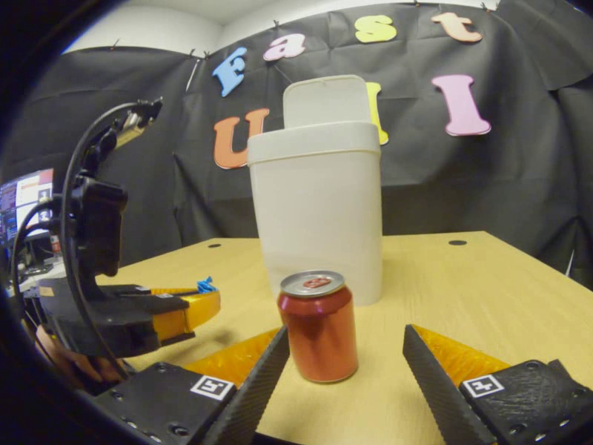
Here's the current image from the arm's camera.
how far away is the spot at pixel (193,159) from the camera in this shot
115.0 cm.
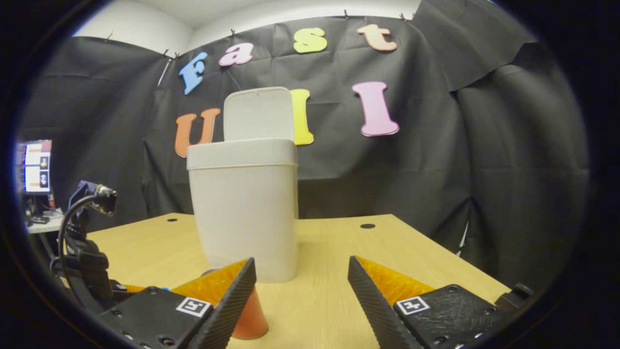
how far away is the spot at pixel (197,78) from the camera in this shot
93.5 cm.
